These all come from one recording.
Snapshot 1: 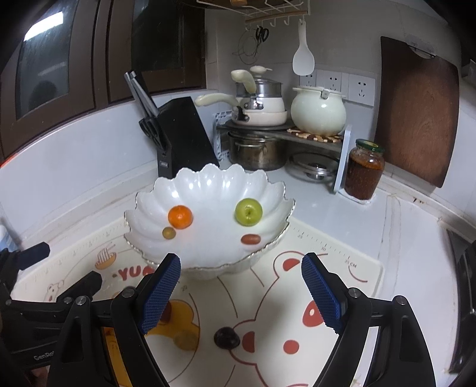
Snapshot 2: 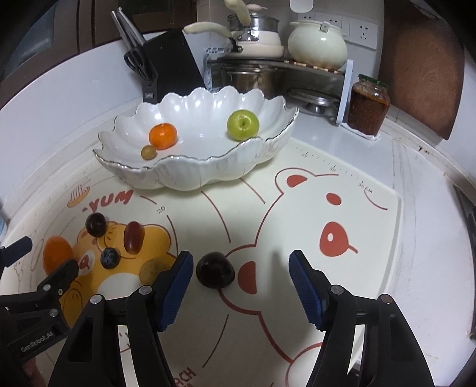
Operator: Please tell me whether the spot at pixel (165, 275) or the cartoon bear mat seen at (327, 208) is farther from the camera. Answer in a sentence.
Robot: The cartoon bear mat seen at (327, 208) is further away.
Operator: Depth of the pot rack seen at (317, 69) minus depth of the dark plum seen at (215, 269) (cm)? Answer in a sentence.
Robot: Depth difference is 17.0 centimetres.
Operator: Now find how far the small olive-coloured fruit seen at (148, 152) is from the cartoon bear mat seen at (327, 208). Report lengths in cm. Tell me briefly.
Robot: Approximately 24.8 centimetres.
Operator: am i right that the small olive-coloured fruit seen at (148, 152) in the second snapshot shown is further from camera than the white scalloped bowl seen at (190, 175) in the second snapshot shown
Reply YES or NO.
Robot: YES
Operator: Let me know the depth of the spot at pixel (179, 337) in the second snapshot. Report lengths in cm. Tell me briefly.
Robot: Depth: 10.5 centimetres.
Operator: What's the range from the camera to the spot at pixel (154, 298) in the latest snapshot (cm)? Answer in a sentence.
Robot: It's about 6.7 centimetres away.
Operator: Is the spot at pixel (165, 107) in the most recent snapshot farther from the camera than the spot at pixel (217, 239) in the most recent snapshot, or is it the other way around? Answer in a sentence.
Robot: That's the spot at pixel (165, 107) in the most recent snapshot.
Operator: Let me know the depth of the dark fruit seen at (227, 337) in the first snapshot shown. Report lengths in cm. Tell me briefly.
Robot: 16.2 centimetres or so.
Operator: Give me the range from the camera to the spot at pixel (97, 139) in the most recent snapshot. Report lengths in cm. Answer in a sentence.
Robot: It's 33.9 centimetres away.
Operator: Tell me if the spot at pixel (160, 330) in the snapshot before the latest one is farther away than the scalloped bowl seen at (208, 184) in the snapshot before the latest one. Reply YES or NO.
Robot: NO
